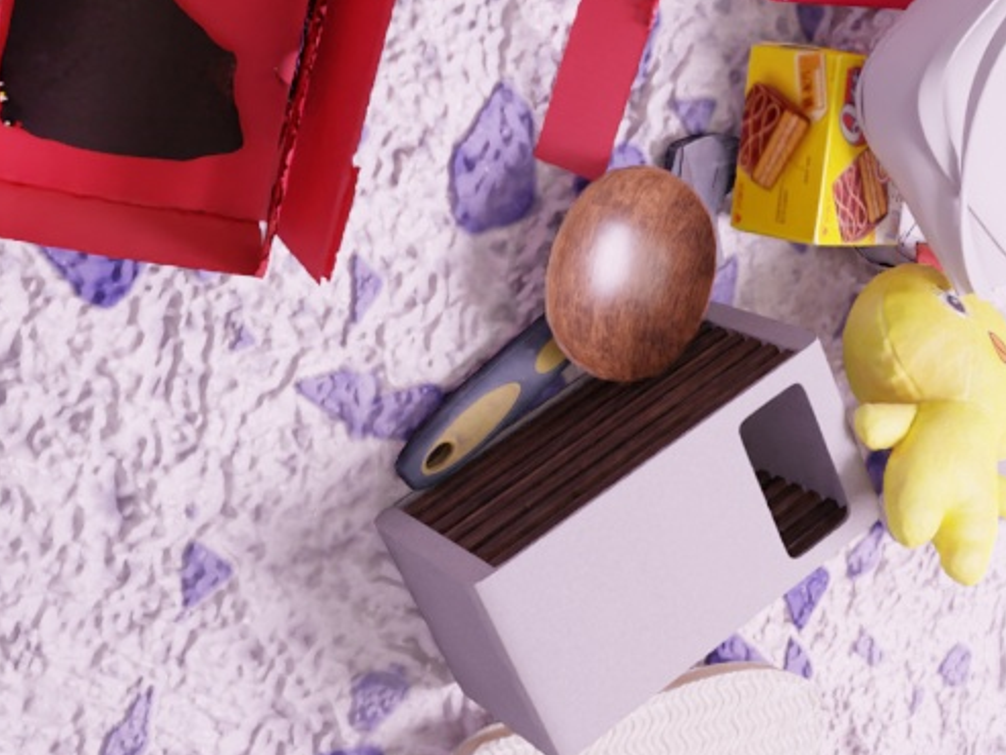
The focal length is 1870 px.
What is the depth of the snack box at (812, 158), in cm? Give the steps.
Edge pixels: (812, 46), (812, 245)
Real size across the view ~ 11.0 cm
Size in pixels = 245 - 46 = 199 px
Depth = focal length * real size / size in pixels = 1870 * 11.0 / 199 = 103.4 cm
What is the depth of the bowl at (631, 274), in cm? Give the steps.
Edge pixels: (630, 167), (630, 382)
Real size across the view ~ 11.4 cm
Size in pixels = 382 - 167 = 215 px
Depth = focal length * real size / size in pixels = 1870 * 11.4 / 215 = 99.2 cm
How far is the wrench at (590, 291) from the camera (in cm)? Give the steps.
Edge pixels: (682, 136), (434, 484)
Real size across the view ~ 23.0 cm
Size in pixels = sqrt((682 - 434)**2 + (484 - 136)**2) = 427 px
Depth = focal length * real size / size in pixels = 1870 * 23.0 / 427 = 100.7 cm
